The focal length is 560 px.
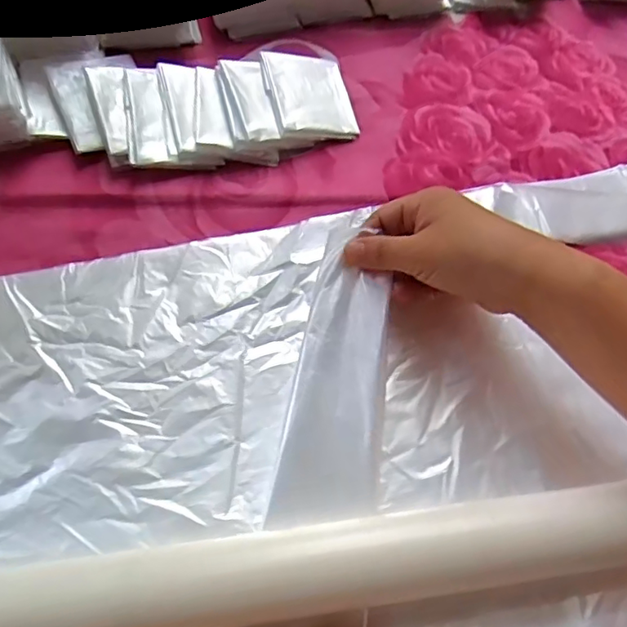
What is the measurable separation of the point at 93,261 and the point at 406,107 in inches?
10.57

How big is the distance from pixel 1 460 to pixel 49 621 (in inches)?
3.72

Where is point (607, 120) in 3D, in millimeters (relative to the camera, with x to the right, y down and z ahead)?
(239, -157, 452)

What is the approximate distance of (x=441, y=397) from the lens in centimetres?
33.4

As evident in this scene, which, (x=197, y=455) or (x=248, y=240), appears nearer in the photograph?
(x=197, y=455)

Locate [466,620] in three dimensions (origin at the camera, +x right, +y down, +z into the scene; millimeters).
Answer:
(77, 154, 279)

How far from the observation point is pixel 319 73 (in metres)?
0.450

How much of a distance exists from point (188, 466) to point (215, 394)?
4.3cm

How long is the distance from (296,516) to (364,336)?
0.350 feet

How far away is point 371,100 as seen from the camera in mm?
446

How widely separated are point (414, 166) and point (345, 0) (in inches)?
7.22

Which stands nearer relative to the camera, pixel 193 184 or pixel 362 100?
pixel 193 184

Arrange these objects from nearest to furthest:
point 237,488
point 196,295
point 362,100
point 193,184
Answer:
point 237,488 → point 196,295 → point 193,184 → point 362,100

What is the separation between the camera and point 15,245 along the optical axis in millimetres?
369

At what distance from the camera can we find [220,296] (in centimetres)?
35.4

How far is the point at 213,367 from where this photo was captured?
1.093 feet

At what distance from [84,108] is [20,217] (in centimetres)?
9.6

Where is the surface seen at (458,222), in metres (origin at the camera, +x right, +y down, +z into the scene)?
(0.081, -0.051, 0.310)

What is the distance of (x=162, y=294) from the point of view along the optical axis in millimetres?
352

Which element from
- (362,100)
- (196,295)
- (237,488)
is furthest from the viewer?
(362,100)

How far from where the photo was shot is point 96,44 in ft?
1.504

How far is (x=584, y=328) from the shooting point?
27.4 centimetres

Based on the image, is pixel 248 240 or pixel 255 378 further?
pixel 248 240
